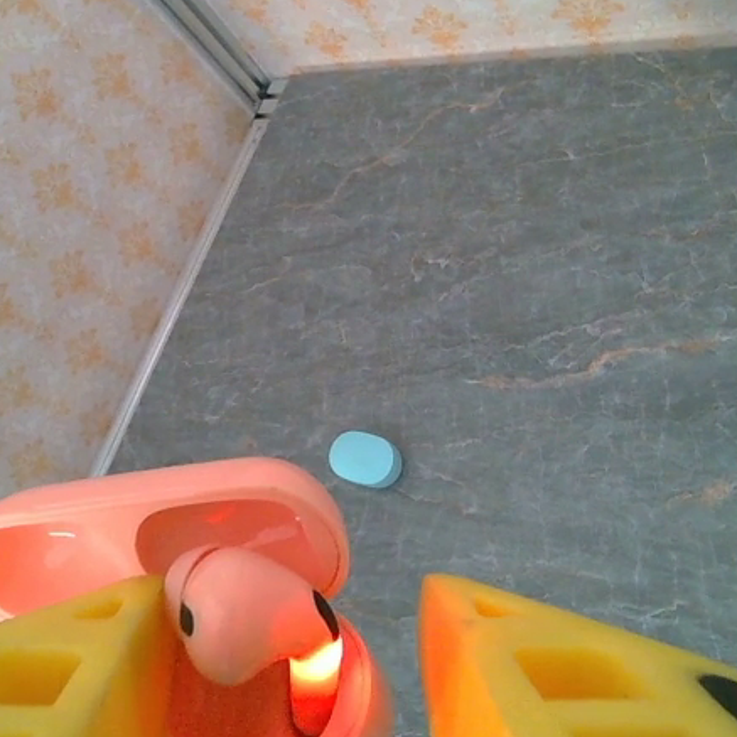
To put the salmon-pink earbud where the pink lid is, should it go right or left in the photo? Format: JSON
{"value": "left"}
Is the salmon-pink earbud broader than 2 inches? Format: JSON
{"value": false}
